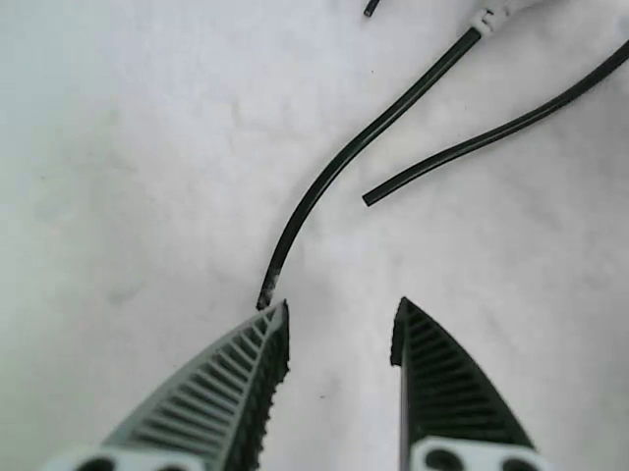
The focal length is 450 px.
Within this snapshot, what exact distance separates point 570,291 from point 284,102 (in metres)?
0.107

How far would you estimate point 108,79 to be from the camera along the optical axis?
16.0 cm

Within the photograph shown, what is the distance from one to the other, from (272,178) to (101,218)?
6.4 cm

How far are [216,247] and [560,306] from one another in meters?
0.110

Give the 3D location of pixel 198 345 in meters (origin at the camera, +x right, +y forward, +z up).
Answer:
(-0.036, 0.153, -0.039)

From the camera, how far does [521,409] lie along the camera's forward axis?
13.6cm

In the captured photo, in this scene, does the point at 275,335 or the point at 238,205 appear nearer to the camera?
the point at 275,335

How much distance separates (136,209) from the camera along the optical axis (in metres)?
0.158

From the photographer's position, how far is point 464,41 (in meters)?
0.139

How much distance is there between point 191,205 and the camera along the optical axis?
0.508 ft

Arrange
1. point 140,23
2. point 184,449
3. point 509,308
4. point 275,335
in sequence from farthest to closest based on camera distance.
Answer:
point 140,23, point 509,308, point 275,335, point 184,449

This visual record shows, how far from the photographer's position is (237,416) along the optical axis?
9.0 cm

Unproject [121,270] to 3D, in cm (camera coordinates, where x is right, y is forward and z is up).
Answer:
(-6.5, 15.8, -1.4)

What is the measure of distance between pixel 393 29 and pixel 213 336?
0.383 ft

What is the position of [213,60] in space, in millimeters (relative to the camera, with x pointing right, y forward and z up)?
(-31, 154, 58)

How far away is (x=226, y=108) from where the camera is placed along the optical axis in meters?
0.153

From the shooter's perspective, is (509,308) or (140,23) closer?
(509,308)

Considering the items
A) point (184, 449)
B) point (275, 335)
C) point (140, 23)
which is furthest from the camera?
point (140, 23)

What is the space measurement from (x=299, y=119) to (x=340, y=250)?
0.046 meters

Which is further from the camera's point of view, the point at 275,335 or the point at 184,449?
the point at 275,335

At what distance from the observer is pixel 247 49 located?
0.152 meters

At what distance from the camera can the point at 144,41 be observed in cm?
15.8

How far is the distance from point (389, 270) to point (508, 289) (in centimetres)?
3.6
